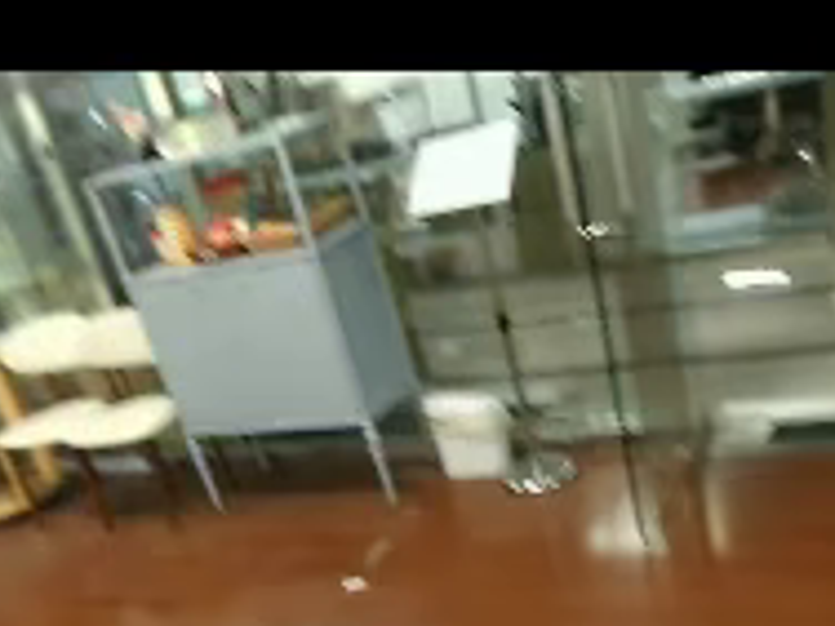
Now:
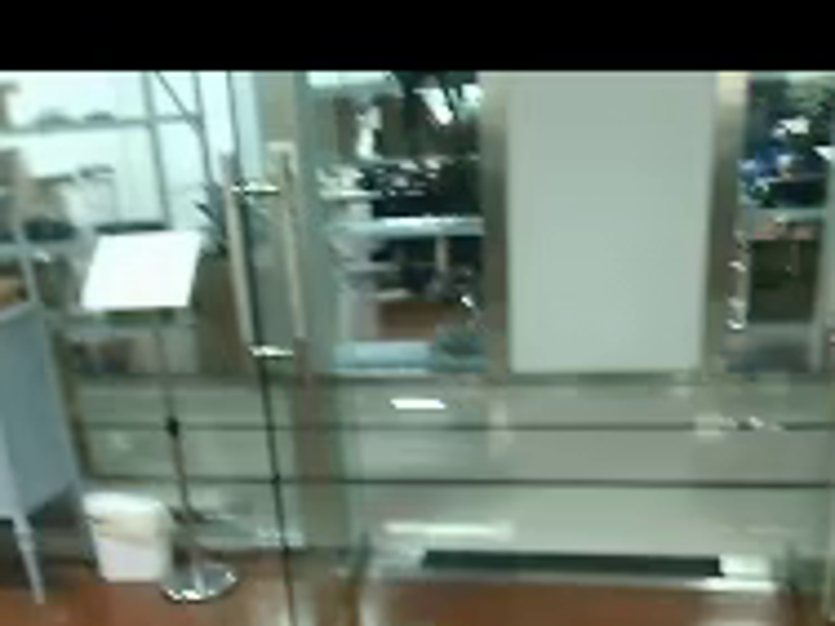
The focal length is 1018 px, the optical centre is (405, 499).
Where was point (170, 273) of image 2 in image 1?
[491, 166]
